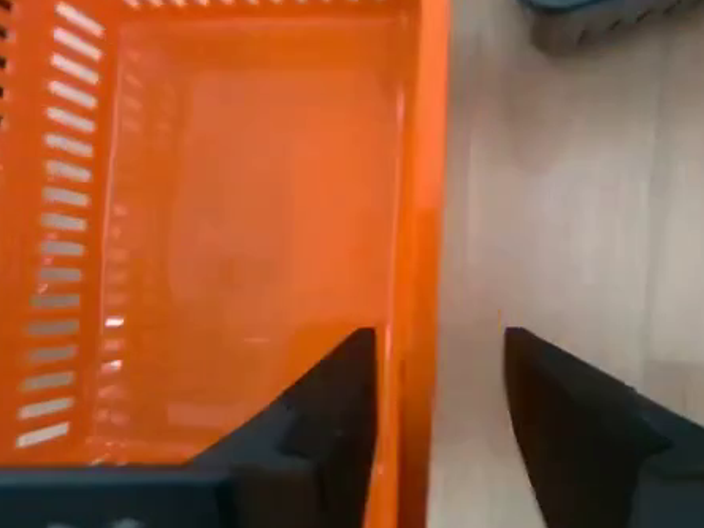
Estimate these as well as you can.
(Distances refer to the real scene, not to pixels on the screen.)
How much is the distance from the spot at x=620, y=233 to the spot at x=198, y=195?
roughly 113 millimetres

Can you tell how far the spot at x=92, y=324 is from the camera?
Roughly 149 millimetres from the viewpoint.

What's the length of the vector from the spot at x=54, y=294 to the spot at x=700, y=367?
165 millimetres or so.

